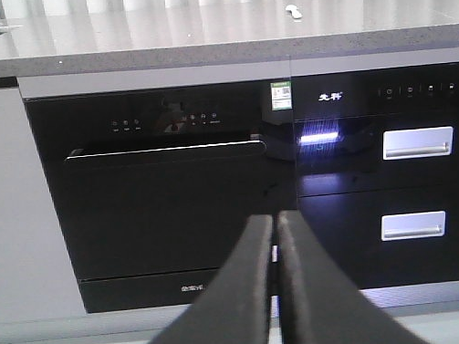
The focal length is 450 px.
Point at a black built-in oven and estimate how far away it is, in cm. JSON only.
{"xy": [159, 173], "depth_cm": 107.1}
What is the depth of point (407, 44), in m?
0.975
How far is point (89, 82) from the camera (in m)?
0.984
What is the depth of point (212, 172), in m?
1.081
